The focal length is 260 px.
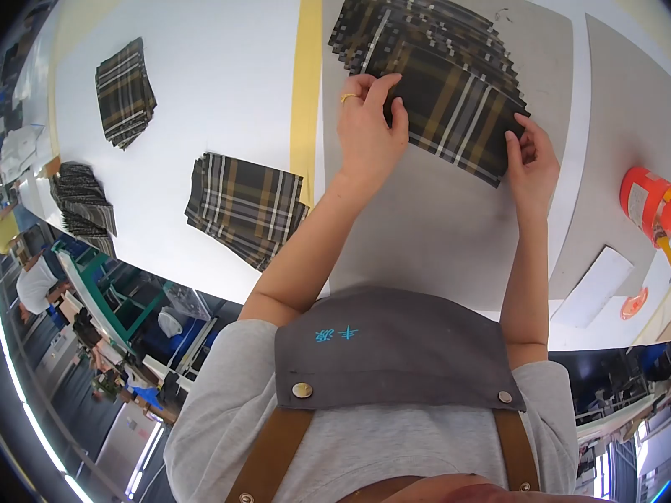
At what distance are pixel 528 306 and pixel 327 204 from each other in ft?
1.011

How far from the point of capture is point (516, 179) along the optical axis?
0.843 ft

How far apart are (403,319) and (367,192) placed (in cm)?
14.3

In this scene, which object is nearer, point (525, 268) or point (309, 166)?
point (525, 268)

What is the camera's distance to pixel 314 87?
0.300m

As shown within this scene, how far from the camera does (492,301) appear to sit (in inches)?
16.50

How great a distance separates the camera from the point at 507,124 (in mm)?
258

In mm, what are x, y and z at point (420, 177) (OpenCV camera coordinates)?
(118, -104, 337)

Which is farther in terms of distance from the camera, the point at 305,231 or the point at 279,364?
the point at 305,231

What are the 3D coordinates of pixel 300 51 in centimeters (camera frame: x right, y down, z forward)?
(-5.3, -27.3, 27.4)

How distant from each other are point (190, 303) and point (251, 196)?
1047mm

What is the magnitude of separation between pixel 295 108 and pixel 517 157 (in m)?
0.309

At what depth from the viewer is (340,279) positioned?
0.474 m

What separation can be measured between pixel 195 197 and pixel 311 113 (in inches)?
10.77

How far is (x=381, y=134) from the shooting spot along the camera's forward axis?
0.803ft

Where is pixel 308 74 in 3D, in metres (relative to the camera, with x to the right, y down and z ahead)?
(-0.040, -0.241, 0.291)

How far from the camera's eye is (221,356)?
21.9 cm

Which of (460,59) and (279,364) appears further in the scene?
(460,59)

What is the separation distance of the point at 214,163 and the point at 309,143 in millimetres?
181

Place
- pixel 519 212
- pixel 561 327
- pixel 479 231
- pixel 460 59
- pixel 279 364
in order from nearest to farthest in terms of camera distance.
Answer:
pixel 279 364 → pixel 460 59 → pixel 519 212 → pixel 479 231 → pixel 561 327

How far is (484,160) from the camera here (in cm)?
28.9

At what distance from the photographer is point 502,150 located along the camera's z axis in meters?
0.277

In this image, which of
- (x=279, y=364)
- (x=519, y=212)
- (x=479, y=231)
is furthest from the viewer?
(x=479, y=231)
